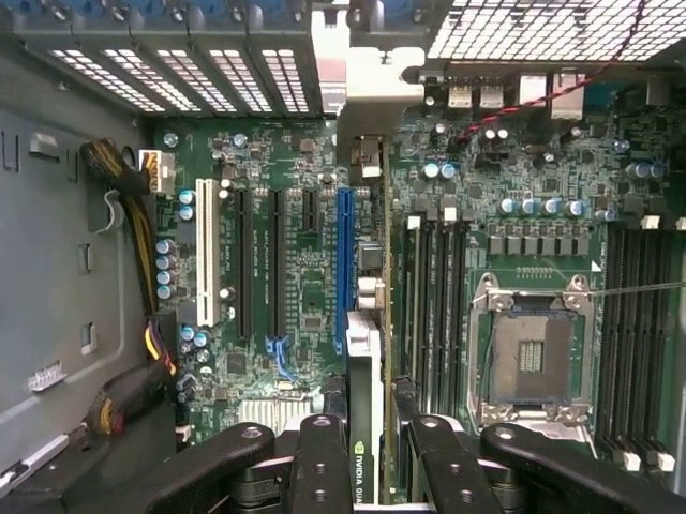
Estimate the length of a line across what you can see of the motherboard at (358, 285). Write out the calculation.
Actual span ≈ 29.9 cm
Edge pixels: (159, 285), (650, 285)
Span in the image = 650 − 159 = 491 px
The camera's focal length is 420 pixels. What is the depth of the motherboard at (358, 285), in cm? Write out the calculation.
Depth = focal length × actual span / span in the image = 420 × 29.9 / 491 = 25.6 cm
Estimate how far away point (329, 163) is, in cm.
25.5
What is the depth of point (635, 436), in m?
0.260
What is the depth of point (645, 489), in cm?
7.8
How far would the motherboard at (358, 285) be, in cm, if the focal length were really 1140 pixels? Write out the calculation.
Depth = focal length × actual span / span in the image = 1140 × 29.9 / 491 = 69.4 cm
